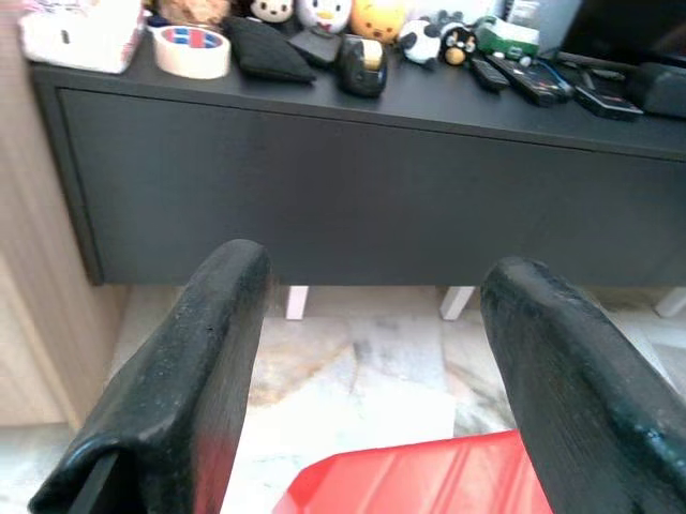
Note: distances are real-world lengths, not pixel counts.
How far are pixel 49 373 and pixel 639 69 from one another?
1.194 metres

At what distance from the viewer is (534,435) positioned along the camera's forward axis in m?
0.080

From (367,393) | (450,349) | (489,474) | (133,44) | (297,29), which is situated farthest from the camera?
(450,349)

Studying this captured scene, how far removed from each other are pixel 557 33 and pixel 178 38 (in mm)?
756

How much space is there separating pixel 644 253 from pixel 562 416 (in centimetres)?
108.8

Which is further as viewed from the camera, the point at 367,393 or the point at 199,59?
the point at 367,393

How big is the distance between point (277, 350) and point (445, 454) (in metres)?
0.625

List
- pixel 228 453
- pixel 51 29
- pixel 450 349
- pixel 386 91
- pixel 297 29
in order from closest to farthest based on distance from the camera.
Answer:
pixel 228 453 < pixel 51 29 < pixel 386 91 < pixel 297 29 < pixel 450 349

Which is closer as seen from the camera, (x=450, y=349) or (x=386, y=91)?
(x=386, y=91)

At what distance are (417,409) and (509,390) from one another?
0.912 m

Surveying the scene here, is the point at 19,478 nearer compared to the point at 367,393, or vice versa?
the point at 19,478

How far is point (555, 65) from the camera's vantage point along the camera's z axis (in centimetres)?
93.6

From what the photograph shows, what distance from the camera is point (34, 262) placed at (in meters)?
0.517

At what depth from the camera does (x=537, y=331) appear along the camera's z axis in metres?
0.077

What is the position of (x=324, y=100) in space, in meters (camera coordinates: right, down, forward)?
(-0.025, -0.224, 0.609)

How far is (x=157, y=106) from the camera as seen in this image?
0.540 m

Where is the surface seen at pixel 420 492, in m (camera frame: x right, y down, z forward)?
(0.067, 0.198, 0.368)

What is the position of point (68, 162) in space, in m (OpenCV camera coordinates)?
(-0.356, -0.127, 0.564)

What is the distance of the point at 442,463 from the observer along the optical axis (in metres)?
0.391

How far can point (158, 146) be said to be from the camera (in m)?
0.576

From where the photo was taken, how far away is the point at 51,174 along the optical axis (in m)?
0.559

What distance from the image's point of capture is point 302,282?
81.3 centimetres

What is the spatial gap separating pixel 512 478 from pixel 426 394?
59.4 cm
